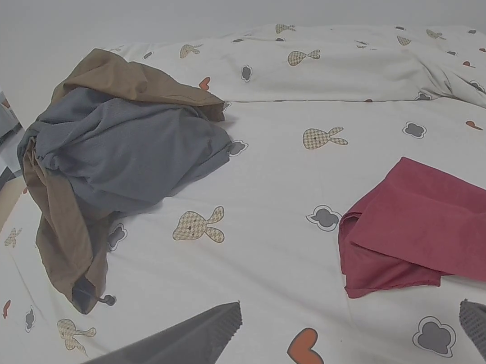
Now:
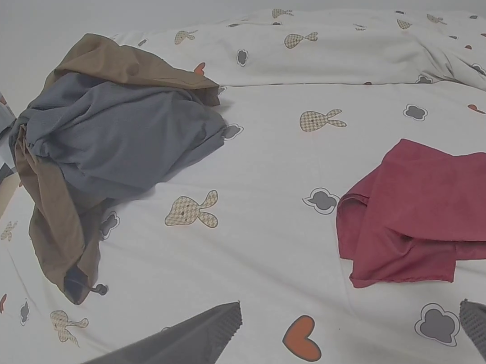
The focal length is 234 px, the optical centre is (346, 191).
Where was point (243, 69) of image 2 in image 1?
[248, 85]
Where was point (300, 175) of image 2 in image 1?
[303, 192]
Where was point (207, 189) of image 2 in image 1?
[213, 205]
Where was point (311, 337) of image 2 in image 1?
[314, 349]
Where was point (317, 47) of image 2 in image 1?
[319, 64]
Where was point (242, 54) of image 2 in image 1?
[246, 70]
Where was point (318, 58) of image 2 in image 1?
[320, 76]
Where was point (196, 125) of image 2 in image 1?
[202, 142]
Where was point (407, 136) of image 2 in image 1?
[407, 154]
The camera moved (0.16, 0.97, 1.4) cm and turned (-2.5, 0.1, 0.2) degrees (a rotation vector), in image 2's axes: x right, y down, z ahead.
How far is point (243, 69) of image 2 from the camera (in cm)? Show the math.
In image 1: (248, 85)
Lens distortion: too large to triangulate
Estimated depth ≈ 51.4 cm
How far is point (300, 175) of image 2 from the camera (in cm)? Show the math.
In image 1: (303, 192)
Lens distortion: small
Without the rotation = (303, 192) rotated by (2.5, -0.1, -0.2) degrees = (303, 182)
Parallax in y = 182 - 175 = 7 px, too small to triangulate
Estimated depth ≈ 32.1 cm
